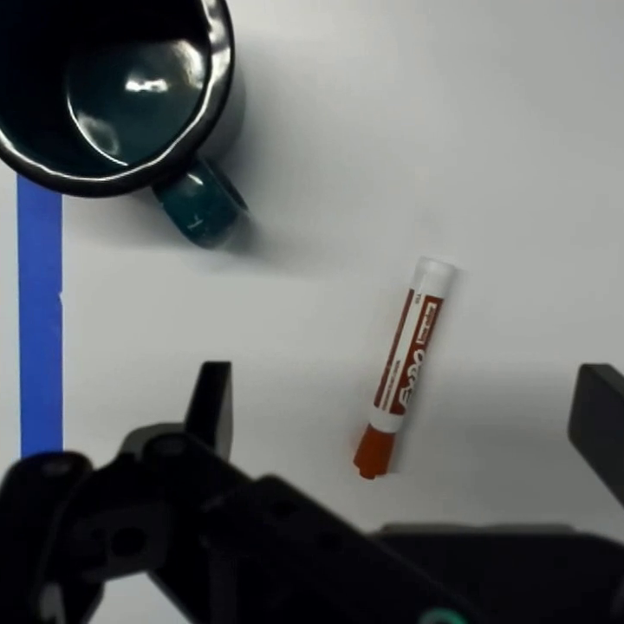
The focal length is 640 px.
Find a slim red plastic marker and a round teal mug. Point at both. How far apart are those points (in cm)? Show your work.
Slim red plastic marker: pixel (405, 373), depth ≈ 33.7 cm
Round teal mug: pixel (104, 100), depth ≈ 31.5 cm
Difference across the image ≈ 20.6 cm
Depth difference = 33.7 − 31.5 = 2.2 cm
Distance = √(difference across the image² + depth difference²) = √(20.6² + 2.2²) = 20.7 cm
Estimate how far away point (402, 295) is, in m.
0.34
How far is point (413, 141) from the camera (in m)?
0.32
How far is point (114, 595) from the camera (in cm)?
37.2
